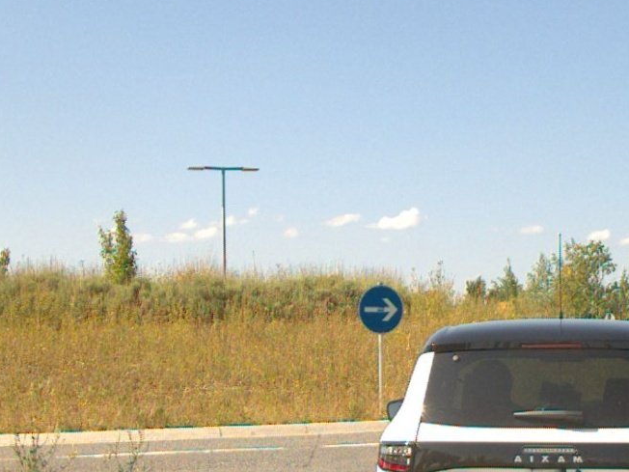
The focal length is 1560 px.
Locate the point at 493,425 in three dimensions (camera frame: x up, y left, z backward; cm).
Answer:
(-69, -68, -590)

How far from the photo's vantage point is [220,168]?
5646 cm

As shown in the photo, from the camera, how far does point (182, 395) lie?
20.3 metres

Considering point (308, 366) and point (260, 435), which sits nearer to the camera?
point (260, 435)

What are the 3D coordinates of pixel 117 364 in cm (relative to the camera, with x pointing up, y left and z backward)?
(-168, 270, -2153)

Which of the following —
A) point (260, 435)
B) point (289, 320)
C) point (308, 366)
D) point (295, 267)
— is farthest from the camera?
point (295, 267)

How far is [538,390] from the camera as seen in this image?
5.93 m

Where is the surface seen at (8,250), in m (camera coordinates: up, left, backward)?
(-0.29, 6.02, -31.18)

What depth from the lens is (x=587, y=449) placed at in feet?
18.9

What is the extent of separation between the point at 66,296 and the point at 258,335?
144 inches

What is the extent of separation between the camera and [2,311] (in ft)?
83.5

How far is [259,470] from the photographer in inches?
556

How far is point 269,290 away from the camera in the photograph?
2628 cm

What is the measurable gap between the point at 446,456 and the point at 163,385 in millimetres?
15026

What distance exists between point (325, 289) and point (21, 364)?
6777 millimetres

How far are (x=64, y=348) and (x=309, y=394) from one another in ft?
15.9

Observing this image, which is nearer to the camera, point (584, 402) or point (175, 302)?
point (584, 402)

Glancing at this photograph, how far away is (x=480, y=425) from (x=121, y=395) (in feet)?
44.3

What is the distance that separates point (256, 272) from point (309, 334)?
8.72 ft

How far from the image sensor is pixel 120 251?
1112 inches

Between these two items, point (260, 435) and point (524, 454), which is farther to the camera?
point (260, 435)

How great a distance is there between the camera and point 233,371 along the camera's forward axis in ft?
70.7

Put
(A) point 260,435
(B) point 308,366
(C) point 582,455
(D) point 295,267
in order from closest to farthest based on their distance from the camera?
1. (C) point 582,455
2. (A) point 260,435
3. (B) point 308,366
4. (D) point 295,267
